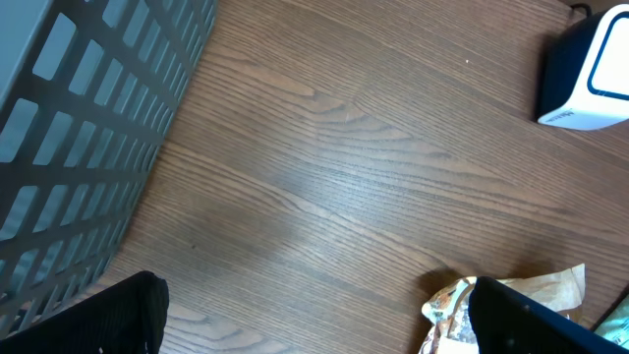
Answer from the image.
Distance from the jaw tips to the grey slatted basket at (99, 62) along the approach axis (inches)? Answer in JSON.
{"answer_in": 4.0}

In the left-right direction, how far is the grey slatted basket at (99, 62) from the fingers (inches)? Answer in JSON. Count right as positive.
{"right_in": -4.3}

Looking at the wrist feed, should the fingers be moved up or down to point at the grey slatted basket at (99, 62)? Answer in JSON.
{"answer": "up"}

